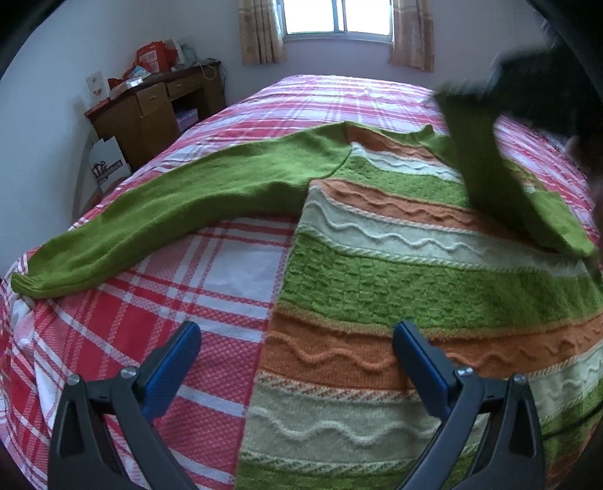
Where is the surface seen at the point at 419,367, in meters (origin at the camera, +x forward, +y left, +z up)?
(0.077, -0.051, -0.046)

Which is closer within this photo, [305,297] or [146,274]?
[305,297]

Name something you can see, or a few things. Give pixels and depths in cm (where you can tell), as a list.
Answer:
- window [339, 19]
- bed [211, 286]: 13.7 cm

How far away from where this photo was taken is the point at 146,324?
0.121m

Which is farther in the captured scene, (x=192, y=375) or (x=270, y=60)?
(x=270, y=60)

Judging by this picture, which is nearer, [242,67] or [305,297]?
[305,297]

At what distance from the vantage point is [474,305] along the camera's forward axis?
11.0cm

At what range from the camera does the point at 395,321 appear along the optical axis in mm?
113

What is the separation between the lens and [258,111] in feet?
1.264

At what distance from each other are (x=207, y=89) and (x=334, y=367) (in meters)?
2.190

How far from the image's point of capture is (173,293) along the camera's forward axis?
0.135 m

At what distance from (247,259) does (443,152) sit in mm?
282

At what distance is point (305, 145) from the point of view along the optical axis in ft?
0.807

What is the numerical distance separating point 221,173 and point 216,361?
173 millimetres

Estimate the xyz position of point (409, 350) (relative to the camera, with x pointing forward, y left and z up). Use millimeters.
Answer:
(87, -51, -41)

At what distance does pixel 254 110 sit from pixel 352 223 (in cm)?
38.8

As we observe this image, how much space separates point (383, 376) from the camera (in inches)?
3.71

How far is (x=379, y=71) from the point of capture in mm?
1381
